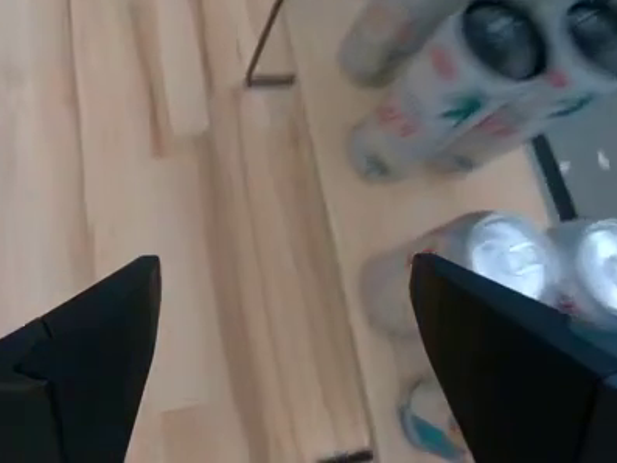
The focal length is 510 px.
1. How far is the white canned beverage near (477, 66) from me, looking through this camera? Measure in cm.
26.3
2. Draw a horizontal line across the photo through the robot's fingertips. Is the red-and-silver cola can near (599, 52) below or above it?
above
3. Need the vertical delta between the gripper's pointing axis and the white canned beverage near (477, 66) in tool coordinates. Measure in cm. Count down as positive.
-2.2
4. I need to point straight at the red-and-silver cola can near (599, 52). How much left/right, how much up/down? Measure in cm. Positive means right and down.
(18.9, -2.8)
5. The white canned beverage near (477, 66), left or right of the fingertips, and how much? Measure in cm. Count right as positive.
11.1
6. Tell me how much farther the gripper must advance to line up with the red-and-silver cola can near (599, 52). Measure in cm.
19.6
